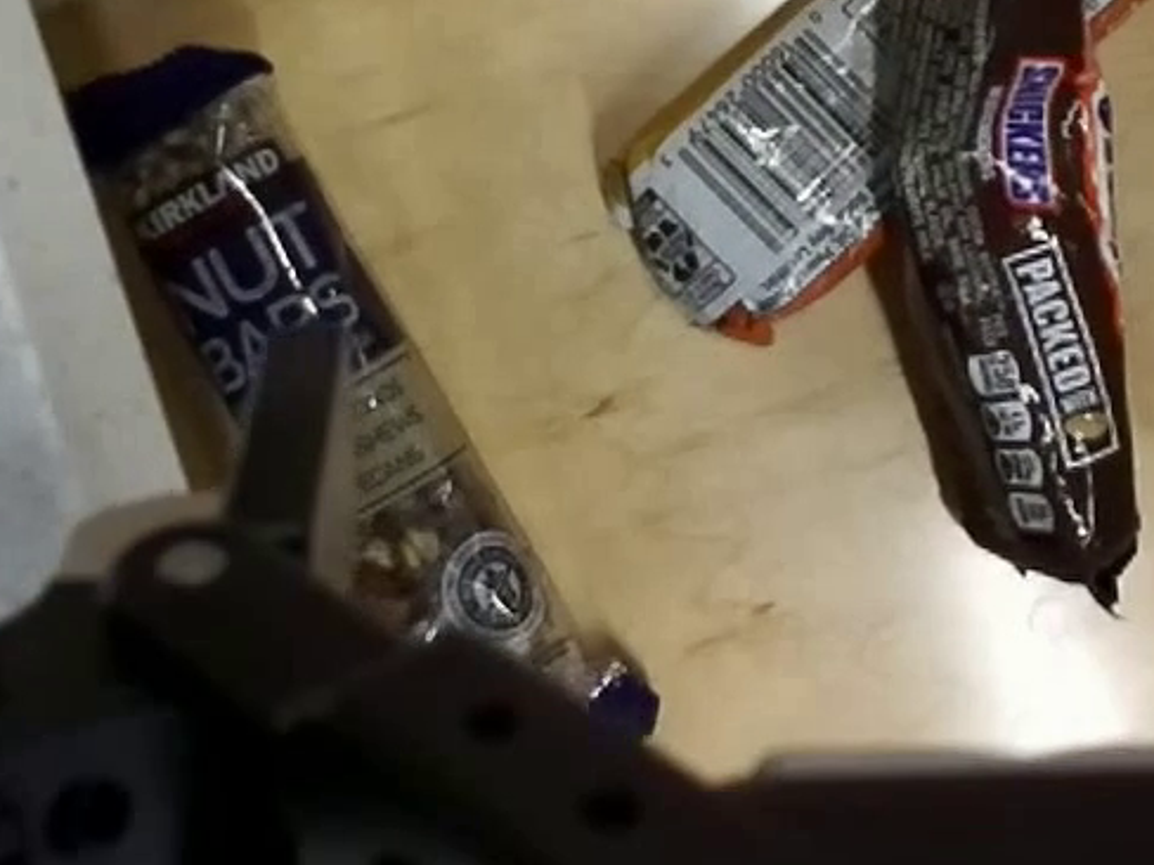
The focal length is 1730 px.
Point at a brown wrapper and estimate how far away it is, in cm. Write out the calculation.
Pixel: (996, 95)
Edge pixels: (890, 249), (1112, 233)
Apparent size = √((1112 - 890)² + (249 - 233)²) = 223 px
Actual size ≈ 3.7 cm
Depth = focal length × actual size / apparent size = 1730 × 3.7 / 223 = 28.7 cm
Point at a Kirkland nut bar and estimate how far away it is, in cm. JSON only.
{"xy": [206, 178], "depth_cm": 31.5}
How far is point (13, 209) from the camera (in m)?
0.185
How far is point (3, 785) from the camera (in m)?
0.102
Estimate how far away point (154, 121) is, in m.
0.316
